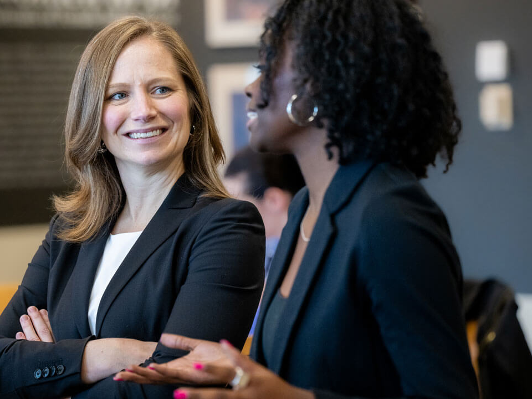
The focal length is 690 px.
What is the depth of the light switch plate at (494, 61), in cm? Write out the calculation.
Opposite edges: (492, 40), (492, 82)
Physical span ≈ 33.6 cm
Apparent span = 82 - 40 = 42 px
Distance = focal length × physical span / apparent span = 690 × 33.6 / 42 = 552.0 cm
